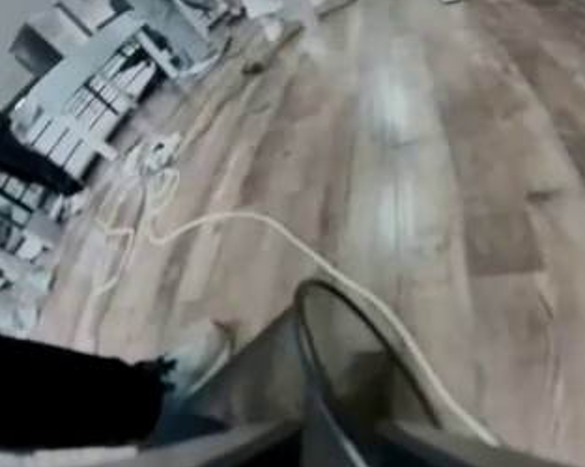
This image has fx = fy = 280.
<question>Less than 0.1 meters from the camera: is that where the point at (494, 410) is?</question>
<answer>no</answer>
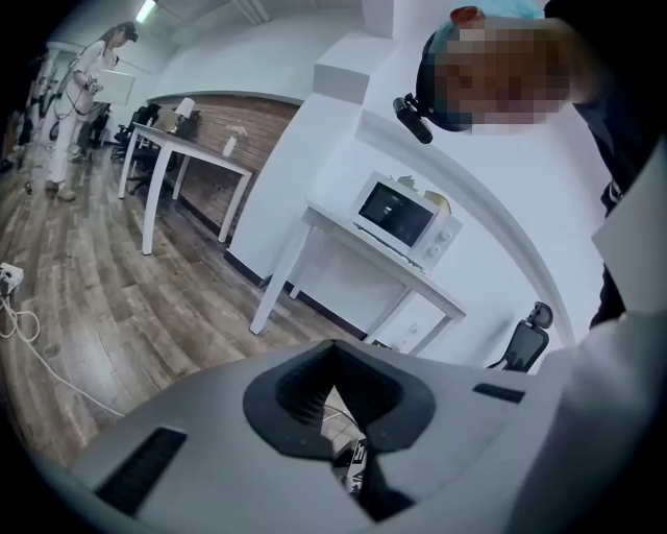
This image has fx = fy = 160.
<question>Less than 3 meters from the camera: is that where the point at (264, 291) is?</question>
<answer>yes</answer>
